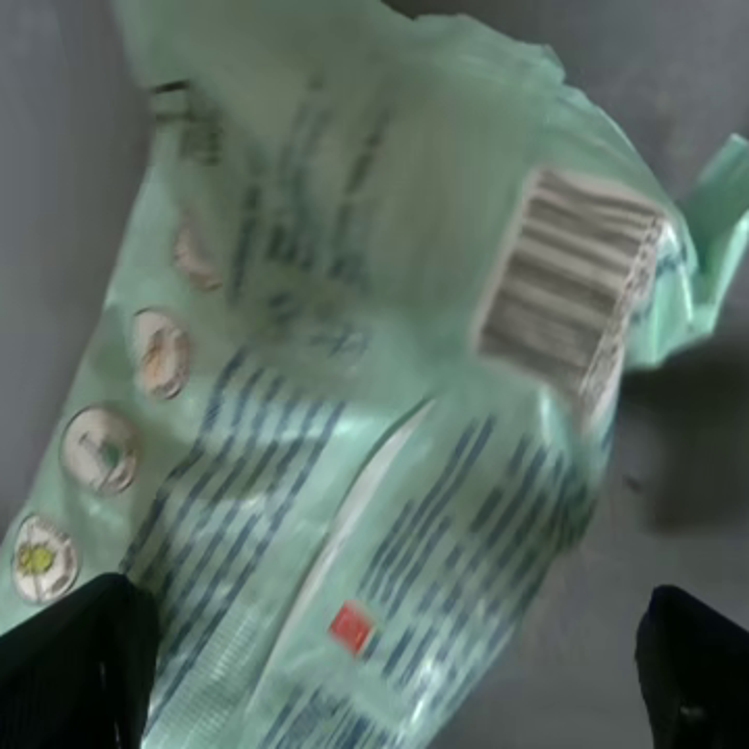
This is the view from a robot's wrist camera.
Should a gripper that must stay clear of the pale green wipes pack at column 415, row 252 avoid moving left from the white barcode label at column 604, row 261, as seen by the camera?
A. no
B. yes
B
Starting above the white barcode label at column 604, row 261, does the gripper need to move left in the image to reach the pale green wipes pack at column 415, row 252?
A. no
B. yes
B
